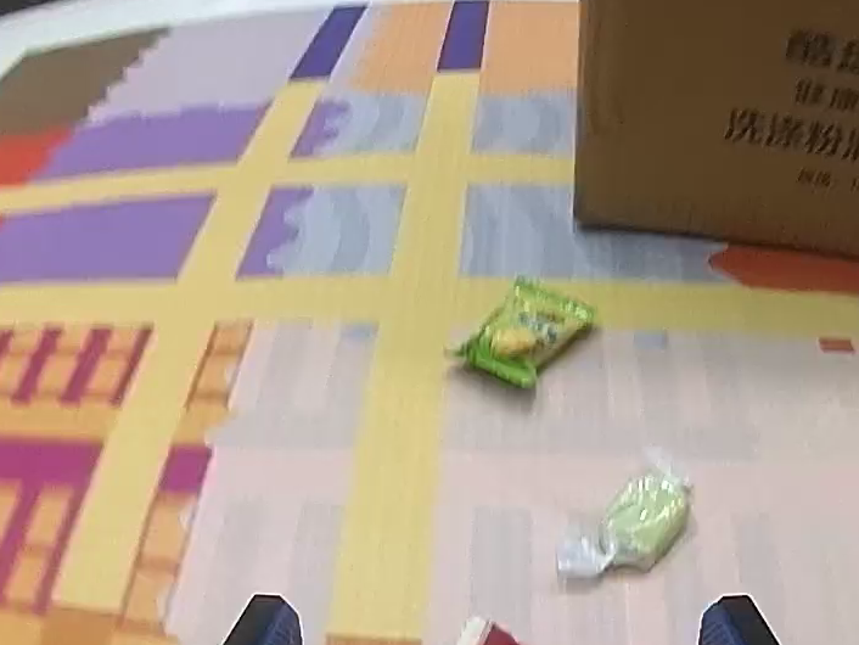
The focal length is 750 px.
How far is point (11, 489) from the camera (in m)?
0.214
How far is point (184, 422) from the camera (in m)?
0.232
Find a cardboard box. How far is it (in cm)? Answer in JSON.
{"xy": [829, 54], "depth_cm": 21.3}
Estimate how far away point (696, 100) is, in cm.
23.6
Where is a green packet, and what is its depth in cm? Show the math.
Location: (532, 323)
Edge pixels: (495, 308), (551, 358)
Size in the image = √((551 − 495)² + (358 − 308)²) = 75 px
Physical size ≈ 2.5 cm
Distance = focal length × physical size ÷ size in the image = 750 × 2.5 ÷ 75 = 25.0 cm
